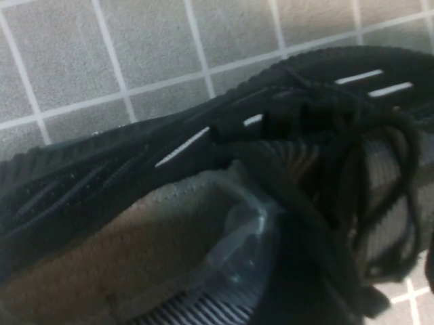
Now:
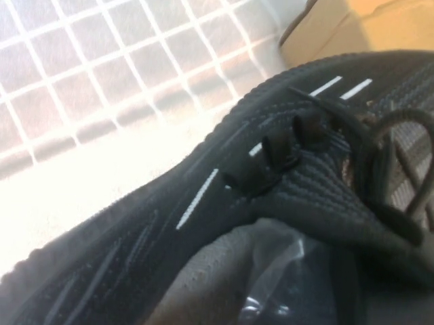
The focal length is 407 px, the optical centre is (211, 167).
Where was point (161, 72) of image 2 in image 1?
out of view
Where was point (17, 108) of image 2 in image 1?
out of view
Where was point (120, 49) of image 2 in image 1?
out of view
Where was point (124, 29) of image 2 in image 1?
out of view
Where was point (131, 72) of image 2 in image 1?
out of view
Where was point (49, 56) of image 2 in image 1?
out of view
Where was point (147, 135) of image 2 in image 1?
out of view
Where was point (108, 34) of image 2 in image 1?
out of view
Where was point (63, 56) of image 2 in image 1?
out of view
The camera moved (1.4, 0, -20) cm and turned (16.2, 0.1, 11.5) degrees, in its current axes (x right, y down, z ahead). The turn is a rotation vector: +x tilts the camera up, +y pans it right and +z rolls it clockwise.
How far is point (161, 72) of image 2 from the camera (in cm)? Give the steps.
Same point in image 1: out of view, so can't triangulate
Depth ~ 41.2 cm
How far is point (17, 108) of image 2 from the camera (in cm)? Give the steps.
Same point in image 1: out of view, so can't triangulate
Depth ~ 38.0 cm
